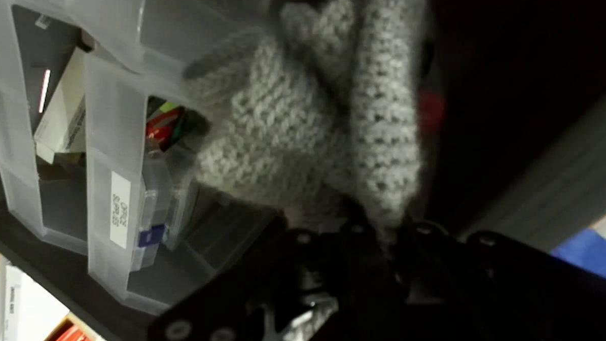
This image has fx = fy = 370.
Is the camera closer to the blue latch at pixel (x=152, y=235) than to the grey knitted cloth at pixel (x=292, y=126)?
No.
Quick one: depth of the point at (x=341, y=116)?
12.9cm.
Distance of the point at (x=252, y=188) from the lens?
13.4cm.
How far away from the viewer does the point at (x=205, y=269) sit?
44.6cm.
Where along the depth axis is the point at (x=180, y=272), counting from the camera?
42.8cm.
